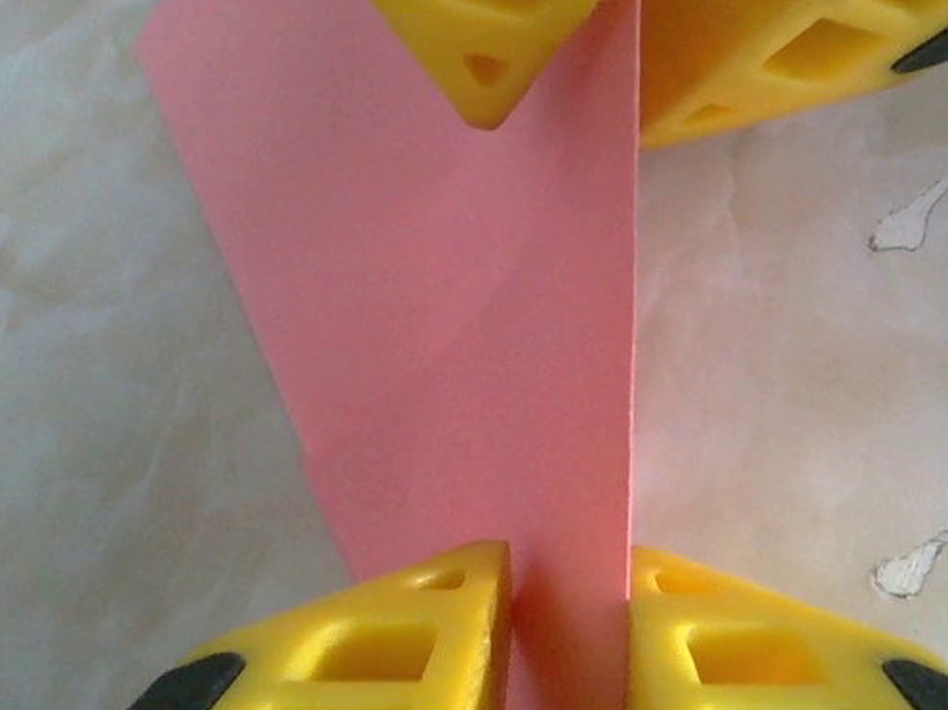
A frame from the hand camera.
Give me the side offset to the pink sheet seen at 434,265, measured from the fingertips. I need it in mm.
20 mm to the left
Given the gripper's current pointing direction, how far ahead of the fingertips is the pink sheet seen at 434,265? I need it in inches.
Around 1.6 in
